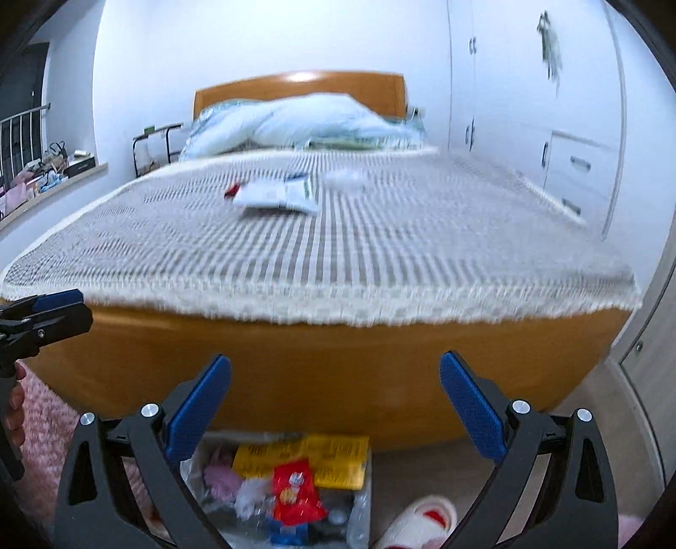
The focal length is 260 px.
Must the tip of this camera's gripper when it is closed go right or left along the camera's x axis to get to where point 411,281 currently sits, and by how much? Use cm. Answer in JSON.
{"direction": "right", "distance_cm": 6.5}

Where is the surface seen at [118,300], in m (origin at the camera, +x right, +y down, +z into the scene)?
(-0.240, 0.024, 0.213)

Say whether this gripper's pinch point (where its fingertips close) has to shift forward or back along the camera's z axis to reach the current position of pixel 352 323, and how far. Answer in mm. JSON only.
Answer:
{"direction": "forward", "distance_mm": 77}

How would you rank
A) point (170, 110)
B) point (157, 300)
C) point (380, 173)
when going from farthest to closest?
point (170, 110), point (380, 173), point (157, 300)

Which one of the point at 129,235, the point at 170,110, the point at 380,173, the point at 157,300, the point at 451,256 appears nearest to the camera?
the point at 157,300

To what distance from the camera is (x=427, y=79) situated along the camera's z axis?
63.26 inches

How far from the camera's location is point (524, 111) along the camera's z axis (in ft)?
2.911

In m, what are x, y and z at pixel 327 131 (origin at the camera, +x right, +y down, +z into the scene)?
(-0.038, -0.694, 1.079)

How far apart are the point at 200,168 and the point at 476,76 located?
6.142ft

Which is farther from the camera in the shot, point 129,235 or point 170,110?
point 170,110

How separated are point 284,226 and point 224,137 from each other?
142.6cm

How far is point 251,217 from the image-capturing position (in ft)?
1.140

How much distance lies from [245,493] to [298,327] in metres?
0.291

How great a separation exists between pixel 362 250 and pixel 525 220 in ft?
1.069

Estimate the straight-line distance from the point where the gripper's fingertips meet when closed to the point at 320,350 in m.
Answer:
0.096

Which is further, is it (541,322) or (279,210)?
(279,210)

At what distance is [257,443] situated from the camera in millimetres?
327

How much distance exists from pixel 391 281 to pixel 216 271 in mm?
159

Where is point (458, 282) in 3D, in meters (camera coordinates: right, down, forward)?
(0.111, 0.003, 0.218)

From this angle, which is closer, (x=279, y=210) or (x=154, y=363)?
(x=154, y=363)

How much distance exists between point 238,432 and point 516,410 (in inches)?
15.20

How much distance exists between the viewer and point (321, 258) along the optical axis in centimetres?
24.6

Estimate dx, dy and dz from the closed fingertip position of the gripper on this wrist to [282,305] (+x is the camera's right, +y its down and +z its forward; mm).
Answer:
(-44, -15, 80)

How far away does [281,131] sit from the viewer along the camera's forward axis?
119.5cm

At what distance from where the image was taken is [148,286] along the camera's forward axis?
21.5 centimetres

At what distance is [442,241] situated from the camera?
28.1cm

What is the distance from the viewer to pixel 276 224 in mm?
322
